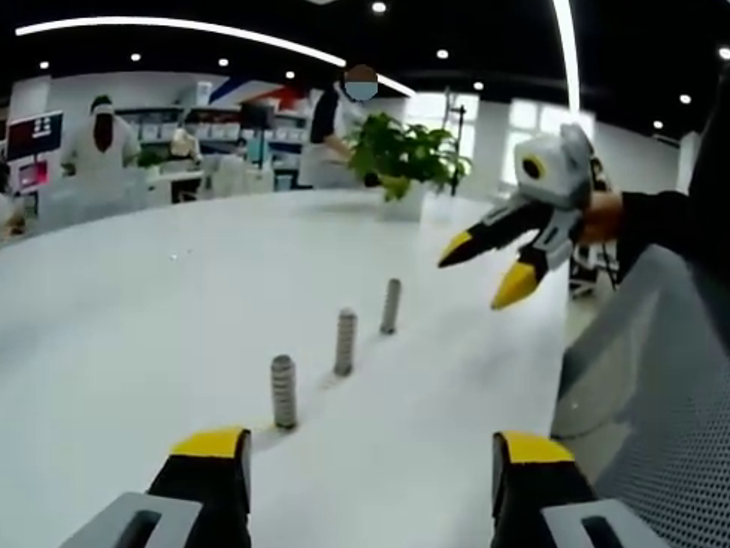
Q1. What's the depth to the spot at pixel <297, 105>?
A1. approximately 468.2 cm

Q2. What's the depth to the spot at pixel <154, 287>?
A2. approximately 37.7 cm

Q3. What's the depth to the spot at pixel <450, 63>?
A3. approximately 371.2 cm

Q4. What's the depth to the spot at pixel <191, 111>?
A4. approximately 361.4 cm

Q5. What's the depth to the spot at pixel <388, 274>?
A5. approximately 50.7 cm

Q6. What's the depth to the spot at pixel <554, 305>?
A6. approximately 45.0 cm

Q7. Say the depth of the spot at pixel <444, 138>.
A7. approximately 83.7 cm

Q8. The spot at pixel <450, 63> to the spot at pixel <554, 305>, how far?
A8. approximately 458.8 cm

